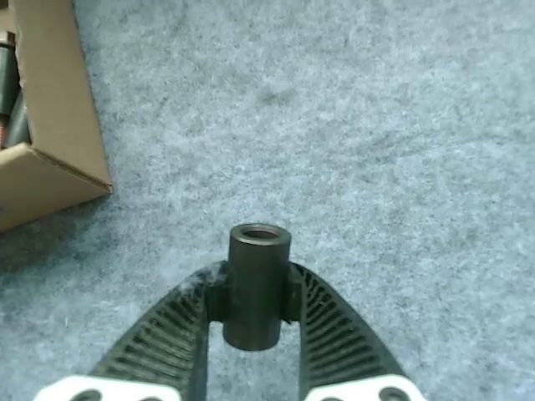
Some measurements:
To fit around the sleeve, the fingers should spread 2 cm.
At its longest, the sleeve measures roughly 4 cm.
